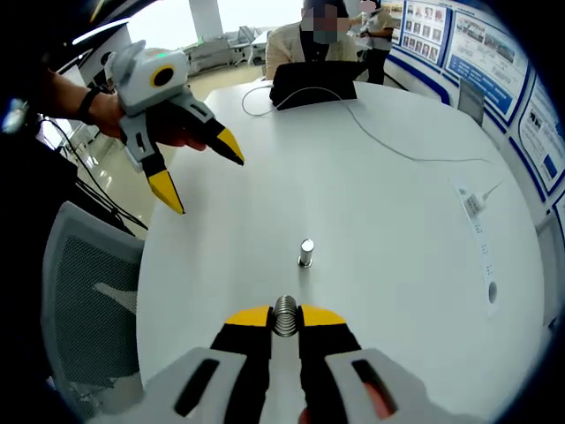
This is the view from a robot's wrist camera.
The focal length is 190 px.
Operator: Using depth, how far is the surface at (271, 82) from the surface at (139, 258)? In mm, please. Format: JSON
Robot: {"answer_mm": 577}
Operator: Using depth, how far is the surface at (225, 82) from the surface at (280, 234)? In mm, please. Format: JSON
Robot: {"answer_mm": 3108}
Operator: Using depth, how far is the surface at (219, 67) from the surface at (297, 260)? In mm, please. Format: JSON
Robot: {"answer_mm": 4482}
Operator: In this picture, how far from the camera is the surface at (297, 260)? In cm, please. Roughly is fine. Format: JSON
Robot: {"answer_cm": 21}
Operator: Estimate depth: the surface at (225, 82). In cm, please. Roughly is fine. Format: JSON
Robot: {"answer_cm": 224}
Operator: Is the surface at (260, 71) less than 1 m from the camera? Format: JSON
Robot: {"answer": false}
